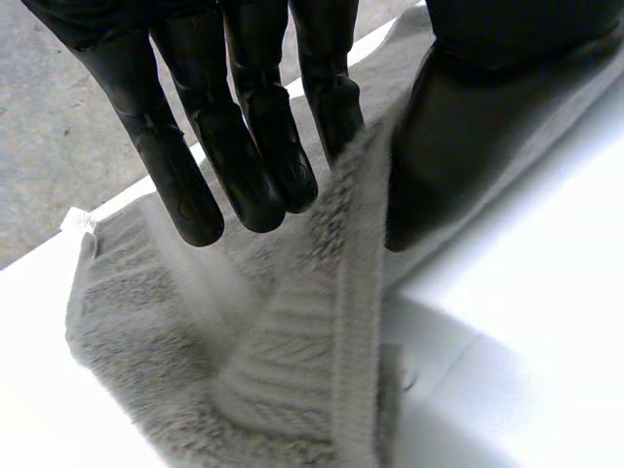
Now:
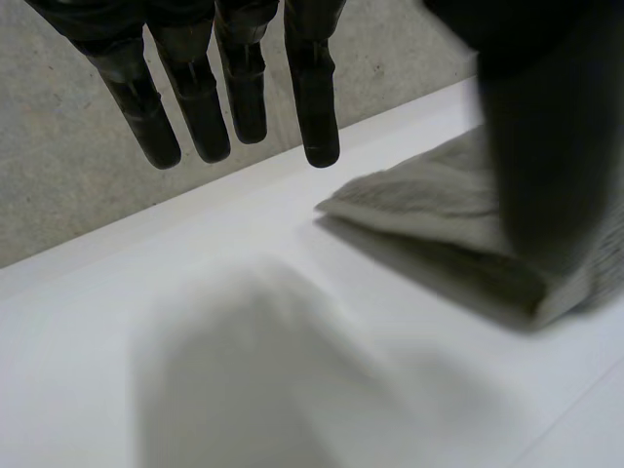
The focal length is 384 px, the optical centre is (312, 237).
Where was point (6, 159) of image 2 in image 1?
out of view
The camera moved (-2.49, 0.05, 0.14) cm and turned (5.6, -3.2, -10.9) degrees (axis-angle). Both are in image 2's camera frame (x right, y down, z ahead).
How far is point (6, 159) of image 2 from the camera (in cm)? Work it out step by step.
Same point in image 1: out of view, so can't triangulate
Estimated depth ≈ 46.4 cm
